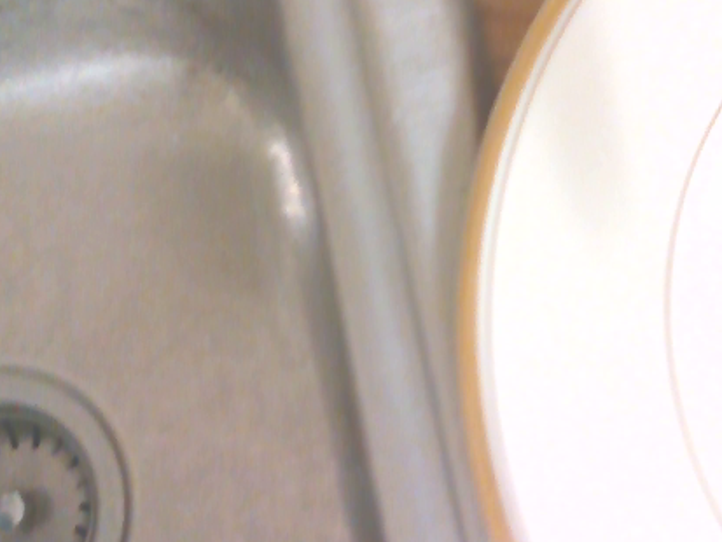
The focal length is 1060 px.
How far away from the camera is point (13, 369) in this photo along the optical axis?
430 millimetres

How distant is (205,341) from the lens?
420 mm

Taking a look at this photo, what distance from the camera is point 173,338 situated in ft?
1.385

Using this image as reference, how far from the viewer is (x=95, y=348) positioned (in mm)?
426

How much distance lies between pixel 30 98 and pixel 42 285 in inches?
2.98

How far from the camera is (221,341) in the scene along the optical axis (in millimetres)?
420

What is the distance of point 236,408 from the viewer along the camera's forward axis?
418 mm

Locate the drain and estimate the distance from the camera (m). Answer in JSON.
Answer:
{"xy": [0, 504], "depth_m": 0.439}

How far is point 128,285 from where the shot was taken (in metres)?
0.425

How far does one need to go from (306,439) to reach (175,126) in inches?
5.27

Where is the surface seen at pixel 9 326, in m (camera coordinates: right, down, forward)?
(-0.138, 0.021, 0.431)

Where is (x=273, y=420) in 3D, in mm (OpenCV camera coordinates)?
(-33, 57, 415)

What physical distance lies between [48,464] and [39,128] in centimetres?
13.4

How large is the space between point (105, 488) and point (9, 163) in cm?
13.4

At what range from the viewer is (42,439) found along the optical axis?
0.436 meters
